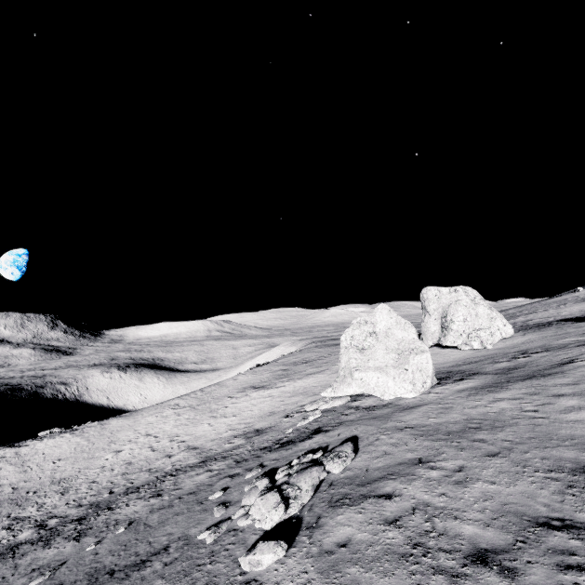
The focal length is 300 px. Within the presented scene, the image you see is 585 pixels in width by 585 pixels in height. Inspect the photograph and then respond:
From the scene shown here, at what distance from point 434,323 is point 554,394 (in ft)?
55.2

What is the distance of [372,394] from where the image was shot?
1825 centimetres

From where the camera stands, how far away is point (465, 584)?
18.0 feet

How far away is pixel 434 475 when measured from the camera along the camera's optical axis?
29.4ft

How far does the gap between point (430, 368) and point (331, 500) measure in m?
11.2

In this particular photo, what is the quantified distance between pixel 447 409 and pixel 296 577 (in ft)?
33.5

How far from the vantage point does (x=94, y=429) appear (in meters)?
38.5

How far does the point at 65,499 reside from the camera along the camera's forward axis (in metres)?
22.3

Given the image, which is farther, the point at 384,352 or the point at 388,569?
the point at 384,352

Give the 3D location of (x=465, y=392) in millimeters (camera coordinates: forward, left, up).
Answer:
(15414, -9007, -5262)

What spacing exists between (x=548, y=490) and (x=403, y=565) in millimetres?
4131

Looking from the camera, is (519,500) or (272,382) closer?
(519,500)

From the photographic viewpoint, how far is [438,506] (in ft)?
25.2

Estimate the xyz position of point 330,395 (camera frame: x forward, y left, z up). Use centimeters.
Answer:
(2003, -258, -708)

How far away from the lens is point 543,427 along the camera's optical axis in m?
10.3

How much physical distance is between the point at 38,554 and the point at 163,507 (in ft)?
21.2

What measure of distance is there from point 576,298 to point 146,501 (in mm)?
62142

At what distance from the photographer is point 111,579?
31.9 feet

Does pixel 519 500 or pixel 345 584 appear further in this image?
pixel 519 500

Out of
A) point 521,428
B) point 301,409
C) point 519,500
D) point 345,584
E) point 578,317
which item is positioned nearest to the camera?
point 345,584

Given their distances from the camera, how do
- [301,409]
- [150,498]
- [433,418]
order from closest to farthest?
1. [433,418]
2. [150,498]
3. [301,409]

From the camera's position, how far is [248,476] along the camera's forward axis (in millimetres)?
14087

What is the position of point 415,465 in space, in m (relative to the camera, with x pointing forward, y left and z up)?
(9.85, -4.09, -5.82)
